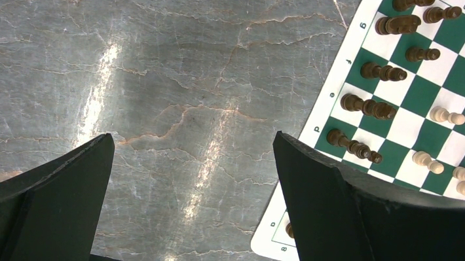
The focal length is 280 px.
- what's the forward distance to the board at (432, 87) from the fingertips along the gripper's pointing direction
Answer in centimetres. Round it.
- 12 cm.
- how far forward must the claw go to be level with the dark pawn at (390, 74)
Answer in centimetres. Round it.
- 10 cm.
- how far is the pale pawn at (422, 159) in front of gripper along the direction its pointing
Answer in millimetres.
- 67 mm.
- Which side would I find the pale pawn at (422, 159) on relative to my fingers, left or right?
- Right.
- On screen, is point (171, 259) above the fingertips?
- No.
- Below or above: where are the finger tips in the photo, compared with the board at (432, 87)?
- Below.
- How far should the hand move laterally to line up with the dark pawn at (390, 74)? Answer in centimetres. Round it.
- Right 17 cm.
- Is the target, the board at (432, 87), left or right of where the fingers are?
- Right.
